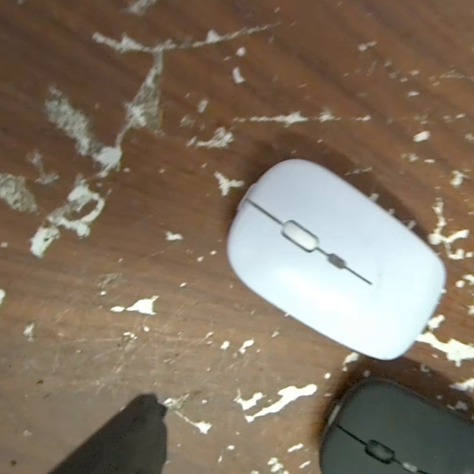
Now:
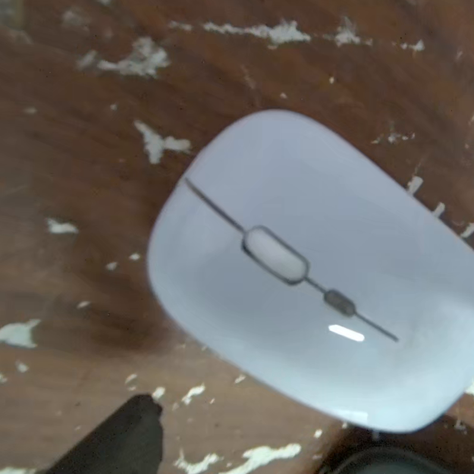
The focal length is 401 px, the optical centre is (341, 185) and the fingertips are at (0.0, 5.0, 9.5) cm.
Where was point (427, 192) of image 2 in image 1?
[382, 201]
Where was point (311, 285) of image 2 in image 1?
[320, 251]
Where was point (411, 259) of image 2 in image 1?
[375, 237]
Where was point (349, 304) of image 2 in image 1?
[342, 262]
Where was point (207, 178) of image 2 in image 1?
[259, 197]
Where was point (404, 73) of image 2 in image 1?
[360, 133]
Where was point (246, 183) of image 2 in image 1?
[281, 198]
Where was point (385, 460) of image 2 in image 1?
[375, 384]
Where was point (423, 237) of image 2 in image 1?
[382, 225]
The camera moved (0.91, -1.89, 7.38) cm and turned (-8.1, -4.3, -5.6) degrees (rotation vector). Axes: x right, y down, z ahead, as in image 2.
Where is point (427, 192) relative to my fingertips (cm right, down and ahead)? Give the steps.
In image 1: (382, 201)
Lens distortion: small
With the camera's turn undone = (382, 201) rotated by (8.1, 4.3, 5.6) degrees = (414, 150)
Shift in y = 150 - 192 = -42 px
Pixels from centre = 150 - 185 = -35 px
Depth = (focal length · move down - pixels from centre · move ahead) / shift = (401 · (-1.89) - (-35) · 7.38) / (-42) = (-757.89 - (-258.3)) / (-42) = -499.59 / (-42) = 11.9 cm
Right of the camera = (x - centre x) · depth / focal length = (427 - 341) · 11.9 / 401 = 2.6 cm
Down from the camera = (y - centre y) · depth / focal length = (192 - 185) · 11.9 / 401 = 0.2 cm
From the fingertips = (right, down, depth) - fingertips = (2.6, 0.2, 11.9) - (0.0, 5.0, 9.5) = (2.6, -4.8, 2.4) cm
Between the fingers? no
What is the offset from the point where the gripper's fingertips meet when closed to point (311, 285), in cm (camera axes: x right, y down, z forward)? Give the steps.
In image 1: (320, 251)
Lens distortion: small
With the camera's turn undone = (320, 251) rotated by (8.1, 4.3, 5.6) degrees = (347, 193)
Shift in y = 193 - 285 = -92 px
Pixels from centre = 193 - 185 = 8 px
Depth = (focal length · move down - pixels from centre · move ahead) / shift = (401 · (-1.89) - 8 · 7.38) / (-92) = (-757.89 - 59.04) / (-92) = -816.93 / (-92) = 8.9 cm
Right of the camera = (x - centre x) · depth / focal length = (311 - 341) · 8.9 / 401 = -0.7 cm
Down from the camera = (y - centre y) · depth / focal length = (285 - 185) · 8.9 / 401 = 2.2 cm
From the fingertips = (right, down, depth) - fingertips = (-0.7, 2.2, 8.9) - (0.0, 5.0, 9.5) = (-0.7, -2.8, -0.6) cm
Between the fingers? no
